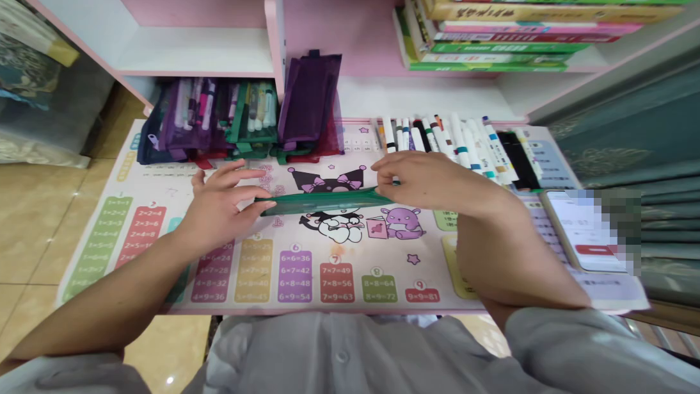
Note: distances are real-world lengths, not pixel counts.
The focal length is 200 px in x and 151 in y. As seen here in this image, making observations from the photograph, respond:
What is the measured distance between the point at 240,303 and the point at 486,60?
0.545 meters

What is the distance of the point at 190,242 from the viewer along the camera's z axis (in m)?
0.171

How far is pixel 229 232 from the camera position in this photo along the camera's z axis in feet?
0.627

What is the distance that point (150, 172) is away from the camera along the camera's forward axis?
10.37 inches

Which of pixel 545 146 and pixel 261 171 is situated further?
pixel 545 146

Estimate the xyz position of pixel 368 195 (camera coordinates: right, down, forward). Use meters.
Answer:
(0.022, -0.003, 0.281)

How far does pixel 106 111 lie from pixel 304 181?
1.476m

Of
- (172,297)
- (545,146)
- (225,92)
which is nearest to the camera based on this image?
(172,297)

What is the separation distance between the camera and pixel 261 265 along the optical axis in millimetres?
277

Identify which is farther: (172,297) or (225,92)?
(225,92)

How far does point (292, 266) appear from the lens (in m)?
0.289

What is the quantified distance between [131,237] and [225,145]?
0.235 meters

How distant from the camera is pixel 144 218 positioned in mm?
245

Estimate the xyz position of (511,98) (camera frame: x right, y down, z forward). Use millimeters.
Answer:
(338, -287, 504)

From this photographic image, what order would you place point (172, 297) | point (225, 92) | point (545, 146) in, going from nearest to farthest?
point (172, 297) → point (225, 92) → point (545, 146)

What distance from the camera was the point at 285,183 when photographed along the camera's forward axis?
12.67 inches

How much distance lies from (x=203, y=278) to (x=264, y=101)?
14.79 inches

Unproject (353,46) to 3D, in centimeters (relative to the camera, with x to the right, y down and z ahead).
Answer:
(0.9, -40.9, 38.5)

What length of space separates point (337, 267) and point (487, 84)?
608mm

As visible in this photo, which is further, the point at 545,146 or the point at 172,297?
the point at 545,146

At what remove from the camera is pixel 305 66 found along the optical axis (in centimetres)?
33.7

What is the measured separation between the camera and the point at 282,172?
0.326 meters

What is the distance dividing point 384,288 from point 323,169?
253 mm
